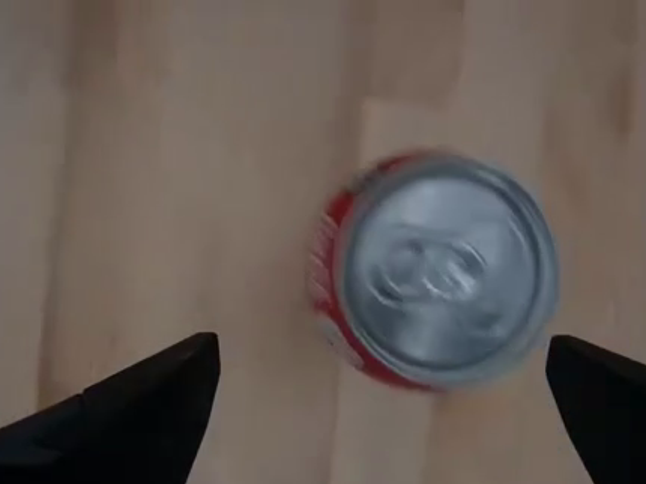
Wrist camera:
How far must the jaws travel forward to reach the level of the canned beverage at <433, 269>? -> 0.6 inches
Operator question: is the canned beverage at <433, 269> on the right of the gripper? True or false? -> true
